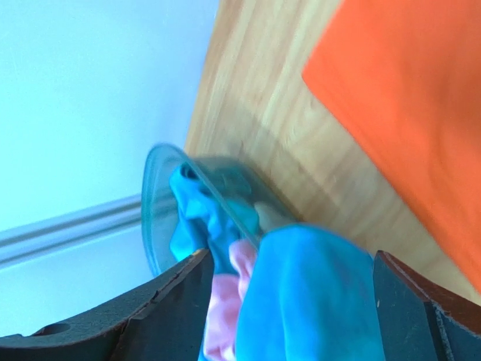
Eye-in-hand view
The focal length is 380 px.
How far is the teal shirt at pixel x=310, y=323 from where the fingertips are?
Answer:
Measured at the fingertips, my distance to the teal shirt at pixel x=310, y=323 is 5.9 cm.
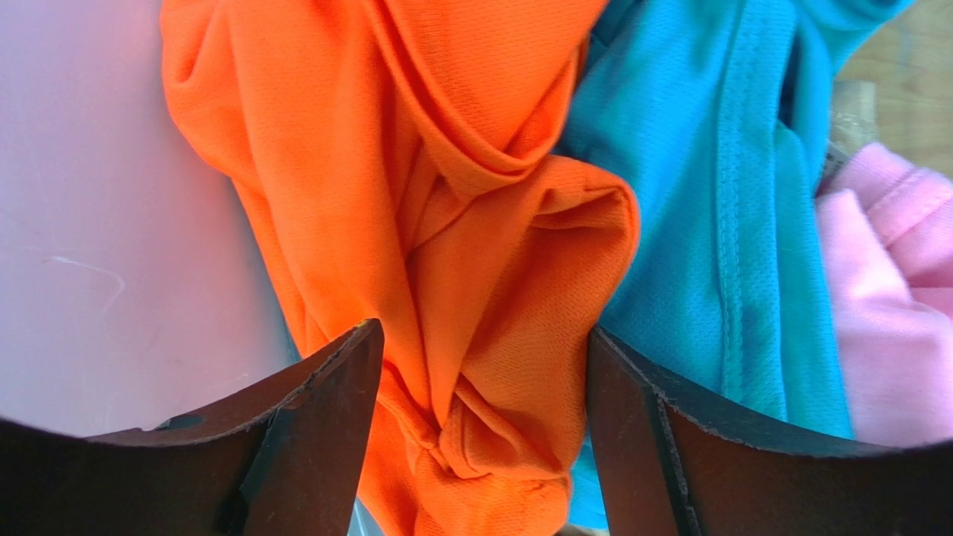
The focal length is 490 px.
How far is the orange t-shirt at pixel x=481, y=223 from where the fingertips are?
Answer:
Measured at the fingertips, my distance to the orange t-shirt at pixel x=481, y=223 is 3.5 cm.
